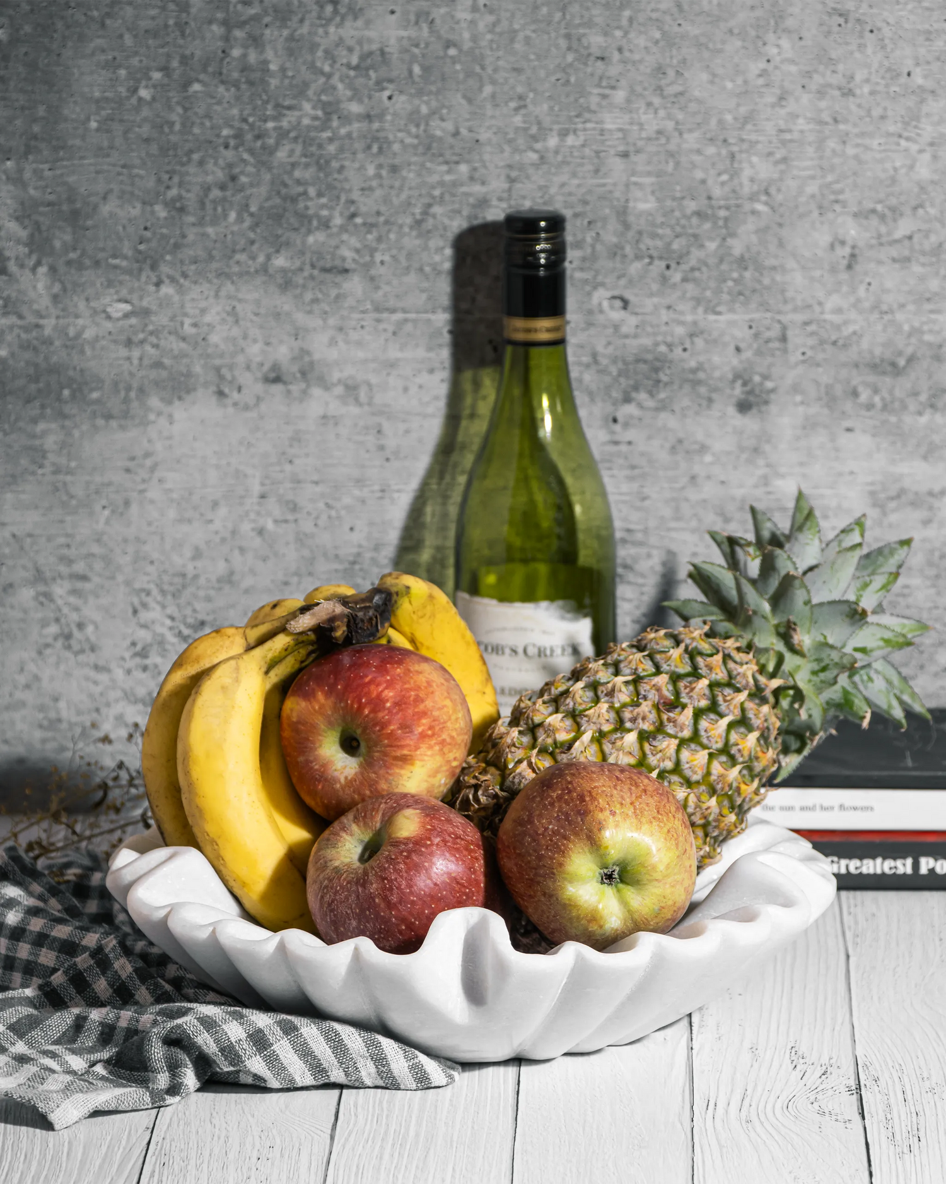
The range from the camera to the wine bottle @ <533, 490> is 104.8cm.
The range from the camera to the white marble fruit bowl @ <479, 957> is 75.1cm.
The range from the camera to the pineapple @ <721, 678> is 87.6cm.
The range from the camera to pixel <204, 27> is 100.7cm.
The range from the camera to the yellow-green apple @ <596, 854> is 77.3cm.
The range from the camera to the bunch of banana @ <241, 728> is 82.5cm.
